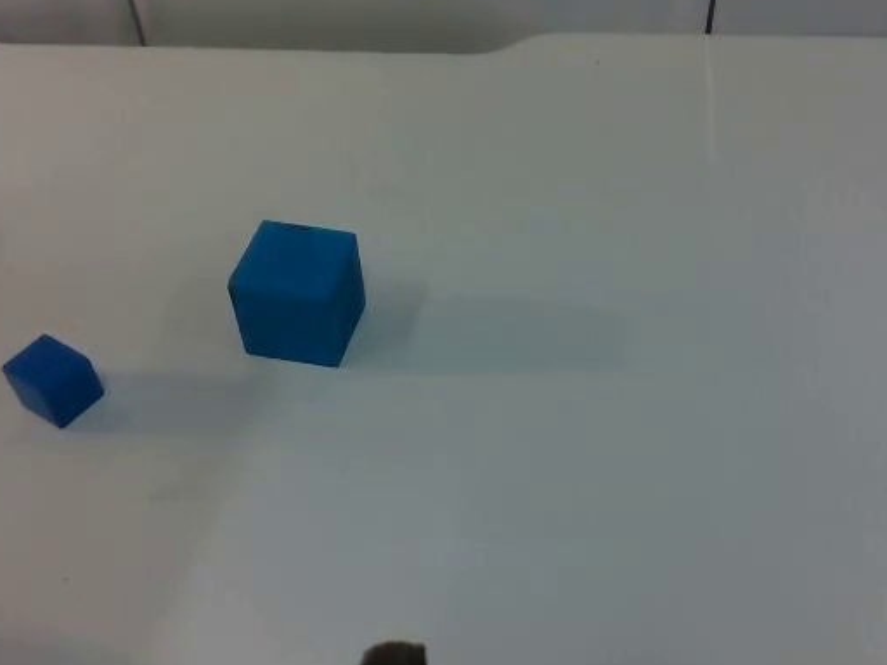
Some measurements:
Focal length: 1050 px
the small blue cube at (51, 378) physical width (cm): 4
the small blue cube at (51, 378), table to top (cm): 3
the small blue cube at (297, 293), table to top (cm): 5
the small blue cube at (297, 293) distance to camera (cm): 50
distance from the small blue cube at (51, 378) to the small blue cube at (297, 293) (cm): 12
